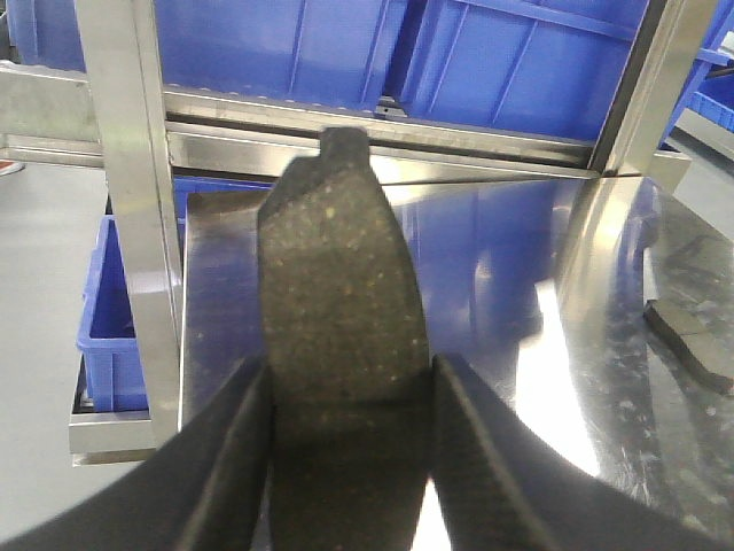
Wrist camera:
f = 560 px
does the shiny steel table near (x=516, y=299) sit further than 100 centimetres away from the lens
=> No.
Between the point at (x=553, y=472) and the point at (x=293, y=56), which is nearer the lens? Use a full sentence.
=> Between the point at (x=293, y=56) and the point at (x=553, y=472), the one that comes first in depth is the point at (x=553, y=472).
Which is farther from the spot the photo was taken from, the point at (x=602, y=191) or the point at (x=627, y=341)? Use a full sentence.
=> Comparing how far the point at (x=602, y=191) and the point at (x=627, y=341) are from the camera, the farther is the point at (x=602, y=191).
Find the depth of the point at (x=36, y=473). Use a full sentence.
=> Seen from the camera, the point at (x=36, y=473) lies at a depth of 120.8 centimetres.
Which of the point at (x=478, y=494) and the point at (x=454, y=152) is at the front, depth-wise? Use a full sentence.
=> Looking at the point at (x=478, y=494) and the point at (x=454, y=152), what sits nearer the lens is the point at (x=478, y=494).
